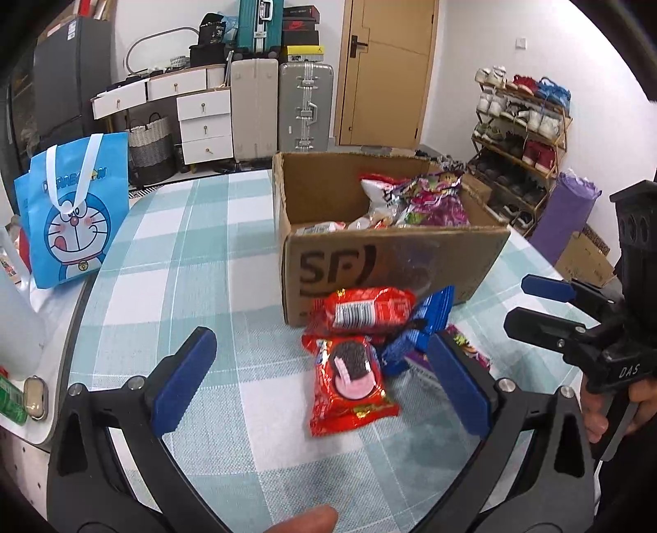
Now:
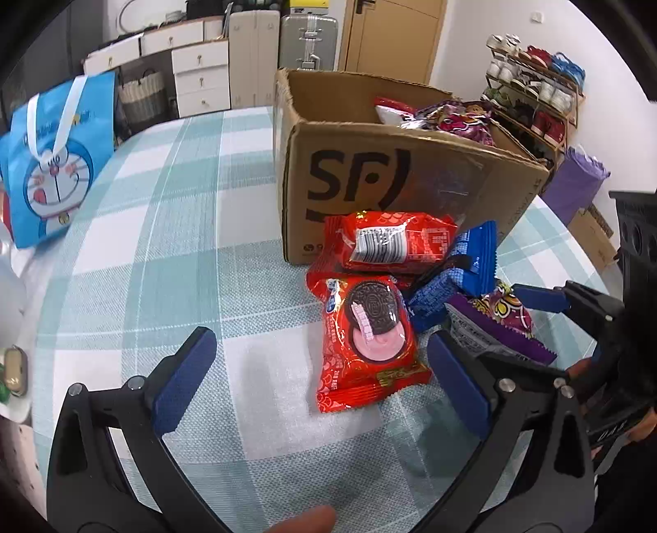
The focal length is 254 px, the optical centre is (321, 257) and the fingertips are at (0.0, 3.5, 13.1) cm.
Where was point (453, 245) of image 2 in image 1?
[416, 309]
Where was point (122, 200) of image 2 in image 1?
[142, 261]
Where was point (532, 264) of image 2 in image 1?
[506, 308]
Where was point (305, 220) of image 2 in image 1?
[299, 296]
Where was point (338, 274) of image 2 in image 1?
[325, 336]
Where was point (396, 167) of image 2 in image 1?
[365, 258]
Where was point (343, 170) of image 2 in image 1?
[324, 263]
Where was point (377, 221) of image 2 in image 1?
[352, 297]
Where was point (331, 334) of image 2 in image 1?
[320, 380]
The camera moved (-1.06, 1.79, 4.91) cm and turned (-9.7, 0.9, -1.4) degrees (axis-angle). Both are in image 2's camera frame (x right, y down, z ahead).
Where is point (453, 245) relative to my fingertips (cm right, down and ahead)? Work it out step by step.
In image 1: (416, 309)
Lens distortion: too large to triangulate
Estimated depth ≈ 14.0 cm
Right of the camera ≈ 8.1 cm
Down from the camera ≈ -0.7 cm
Offset = (right, down, depth) - fingertips = (8.1, -0.7, 14.0) - (0.0, 3.5, 13.1) = (8.1, -4.2, 0.9) cm
Between the fingers? no
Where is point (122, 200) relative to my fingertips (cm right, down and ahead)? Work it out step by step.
In image 1: (142, 261)
Lens distortion: too large to triangulate
Estimated depth ≈ 21.0 cm
Right of the camera ≈ -22.0 cm
Down from the camera ≈ -6.3 cm
Offset = (right, down, depth) - fingertips = (-22.0, -6.3, 21.0) - (0.0, 3.5, 13.1) = (-22.0, -9.8, 7.9) cm
Between the fingers? no
